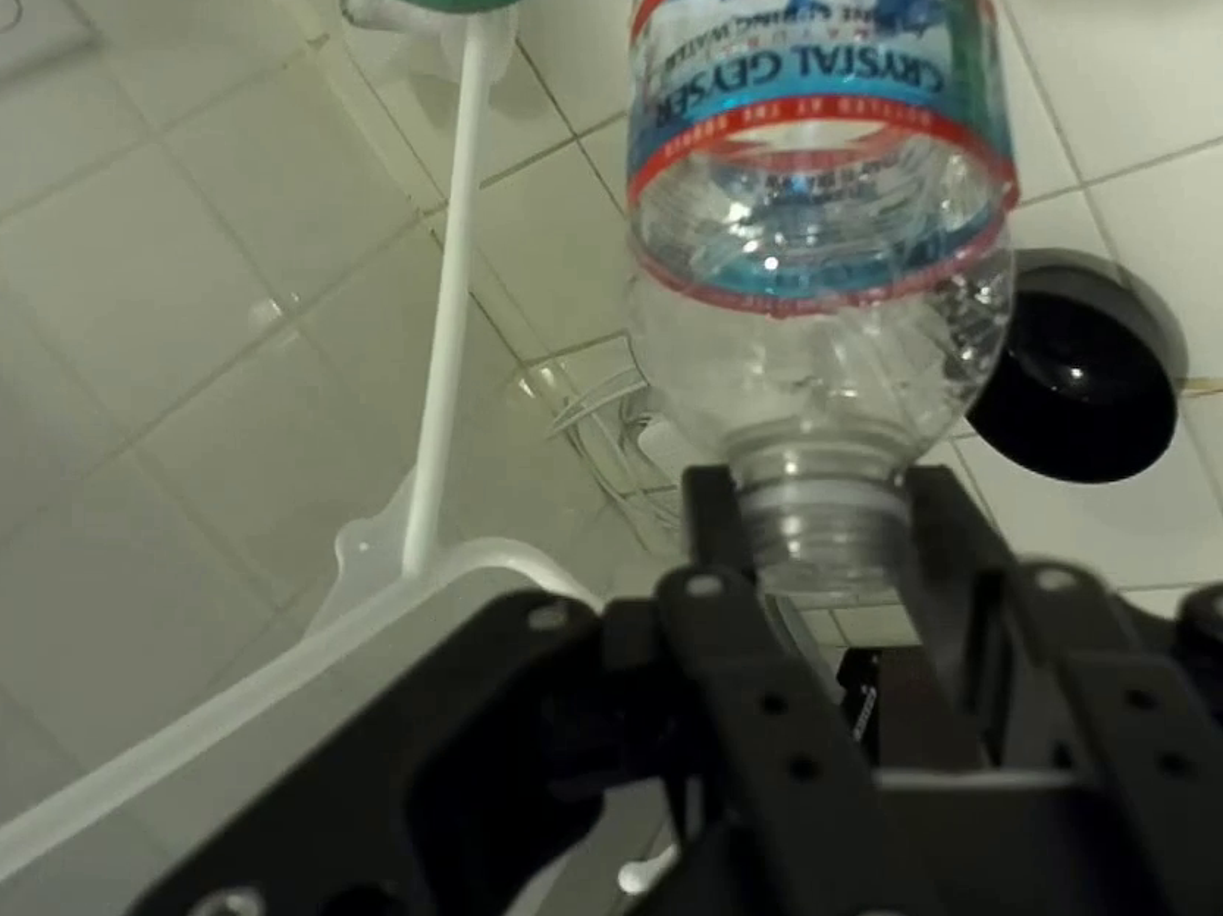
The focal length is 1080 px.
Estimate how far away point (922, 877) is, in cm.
7.5
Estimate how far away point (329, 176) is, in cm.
58.7
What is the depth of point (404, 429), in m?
0.59
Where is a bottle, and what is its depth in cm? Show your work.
Location: (822, 172)
Edge pixels: (632, 233), (1007, 237)
Size in pixels = √((1007 - 632)² + (237 - 233)²) = 375 px
Real size ≈ 5.6 cm
Distance from the camera = focal length × real size / size in pixels = 1080 × 5.6 / 375 = 16.1 cm
